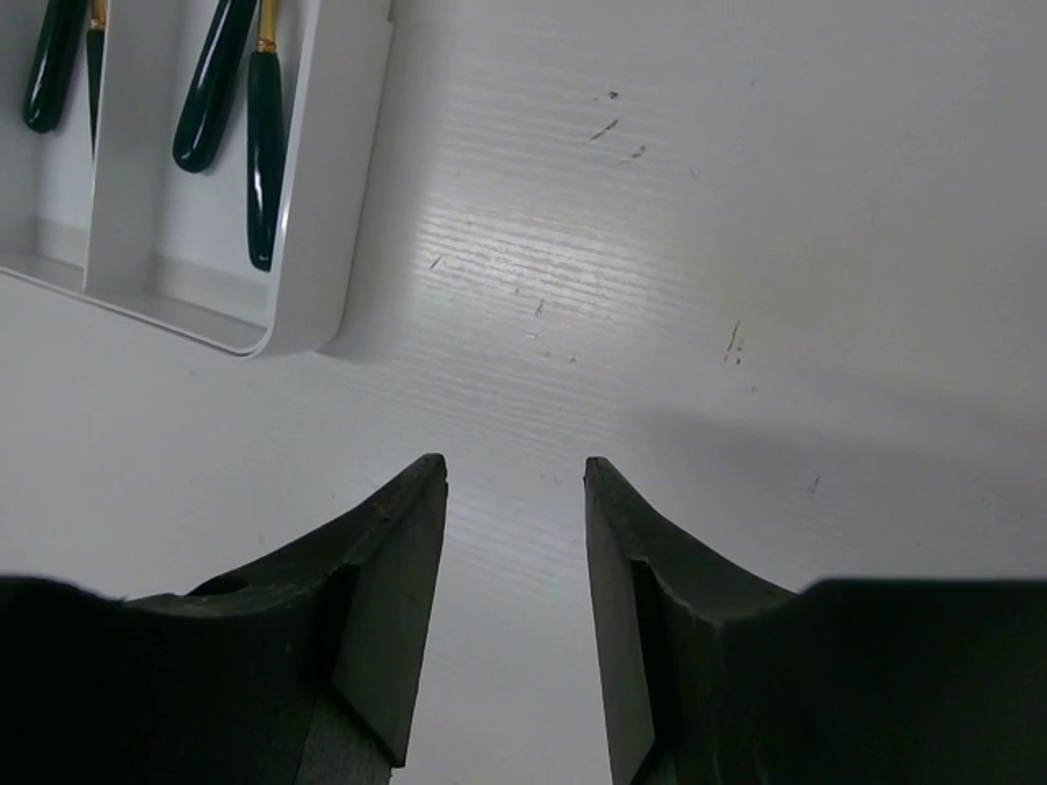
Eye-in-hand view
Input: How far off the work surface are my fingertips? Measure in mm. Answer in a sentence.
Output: To bring its tips level with the work surface, the hand must descend 94 mm.
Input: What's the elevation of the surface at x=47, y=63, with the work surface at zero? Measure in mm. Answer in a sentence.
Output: The surface at x=47, y=63 is 17 mm above the work surface.
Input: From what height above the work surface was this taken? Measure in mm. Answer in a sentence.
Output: The lens's height over the work surface is 228 mm.
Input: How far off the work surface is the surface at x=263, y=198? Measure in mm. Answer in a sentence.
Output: The surface at x=263, y=198 is 15 mm above the work surface.
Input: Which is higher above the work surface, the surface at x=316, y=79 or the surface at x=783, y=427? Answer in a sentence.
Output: The one that's higher is the surface at x=316, y=79.
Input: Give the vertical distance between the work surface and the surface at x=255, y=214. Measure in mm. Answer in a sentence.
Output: Measured up from the work surface, the surface at x=255, y=214 is at 16 mm.
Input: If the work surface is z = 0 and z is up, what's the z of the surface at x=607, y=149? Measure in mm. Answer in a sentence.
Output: The surface at x=607, y=149 is 0 mm above the work surface.
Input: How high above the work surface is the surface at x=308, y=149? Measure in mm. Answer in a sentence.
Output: The surface at x=308, y=149 is 34 mm above the work surface.
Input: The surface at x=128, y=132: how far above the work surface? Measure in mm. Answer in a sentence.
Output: The surface at x=128, y=132 is 24 mm above the work surface.
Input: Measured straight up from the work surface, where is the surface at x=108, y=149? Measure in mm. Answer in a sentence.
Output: Relative to the work surface, the height of the surface at x=108, y=149 is 31 mm.
